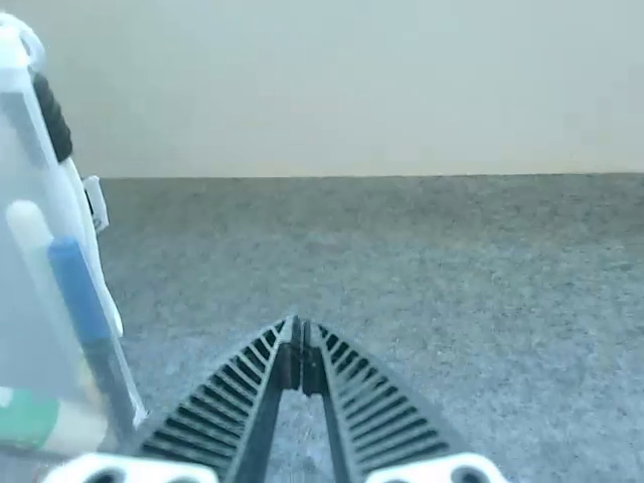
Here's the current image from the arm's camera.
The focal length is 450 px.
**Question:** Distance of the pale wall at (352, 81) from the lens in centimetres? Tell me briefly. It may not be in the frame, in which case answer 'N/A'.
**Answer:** Around 43.1 centimetres.

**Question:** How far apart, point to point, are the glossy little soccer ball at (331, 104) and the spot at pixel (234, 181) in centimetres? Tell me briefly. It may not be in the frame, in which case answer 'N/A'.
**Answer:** N/A

